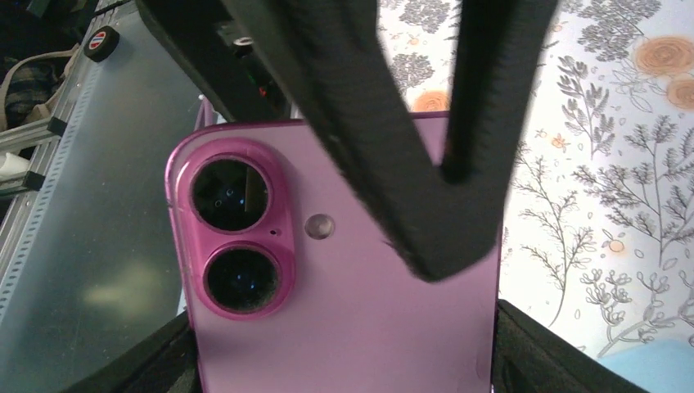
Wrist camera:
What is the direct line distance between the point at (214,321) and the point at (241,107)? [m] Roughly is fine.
About 0.05 m.
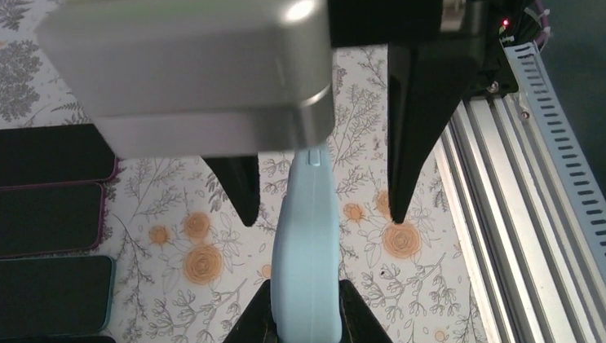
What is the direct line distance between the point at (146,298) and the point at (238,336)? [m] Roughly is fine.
About 0.32 m.
